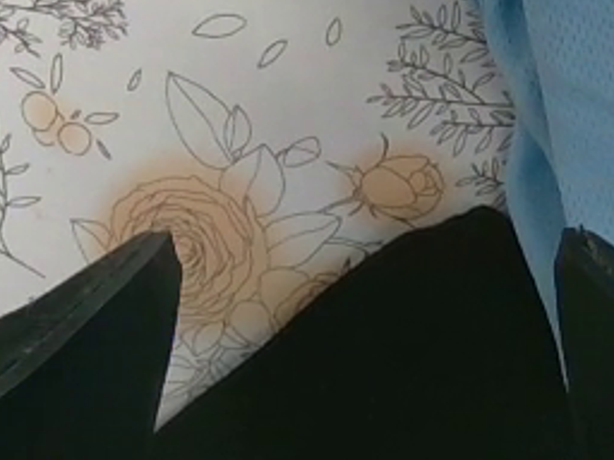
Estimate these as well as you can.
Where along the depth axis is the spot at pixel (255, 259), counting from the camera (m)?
Roughly 0.233 metres
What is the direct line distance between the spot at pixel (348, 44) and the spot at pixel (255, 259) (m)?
Roughly 0.058 metres
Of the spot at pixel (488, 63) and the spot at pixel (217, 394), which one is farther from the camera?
The spot at pixel (217, 394)
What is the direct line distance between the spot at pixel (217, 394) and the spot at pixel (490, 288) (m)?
Roughly 0.074 metres
